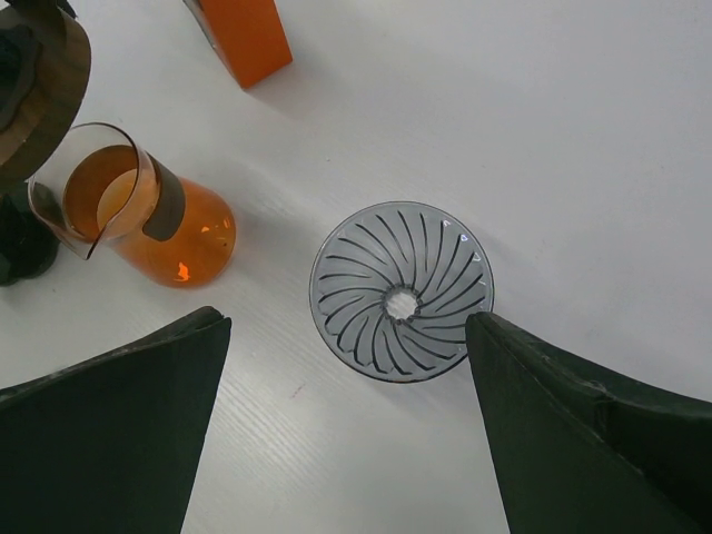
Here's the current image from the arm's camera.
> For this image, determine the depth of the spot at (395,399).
12.8 in
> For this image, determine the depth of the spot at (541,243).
13.4 in
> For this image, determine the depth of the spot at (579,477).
3.0 in
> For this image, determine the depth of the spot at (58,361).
14.4 in
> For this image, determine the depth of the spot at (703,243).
12.8 in
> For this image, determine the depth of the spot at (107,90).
16.8 in
